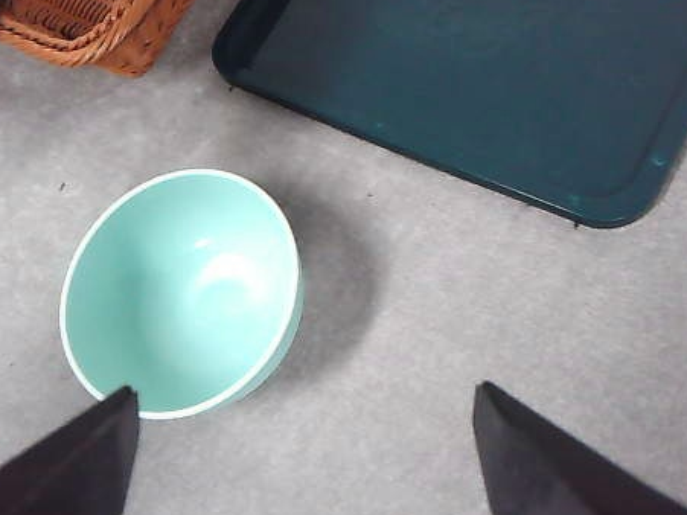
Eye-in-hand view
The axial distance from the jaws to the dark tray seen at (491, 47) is 11.0 in.
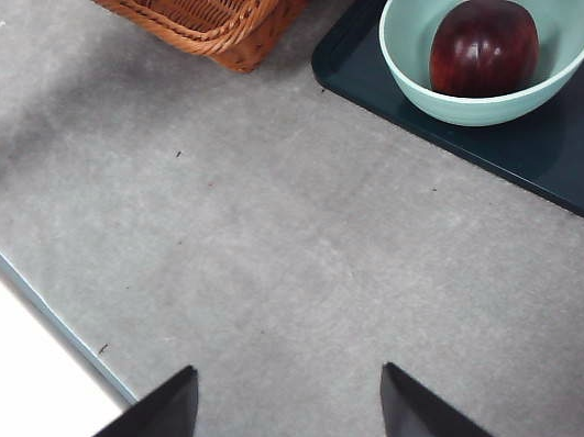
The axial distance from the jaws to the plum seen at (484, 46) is 7.7 in.
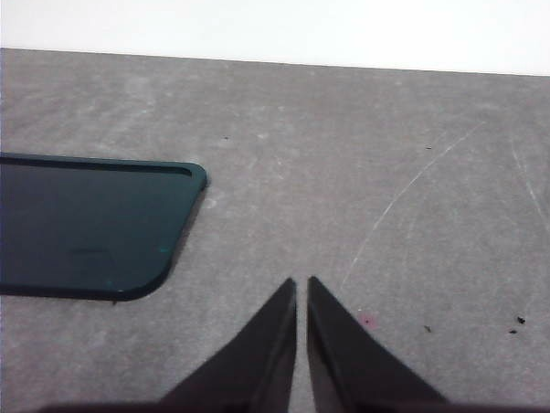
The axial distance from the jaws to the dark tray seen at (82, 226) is 7.1 in.
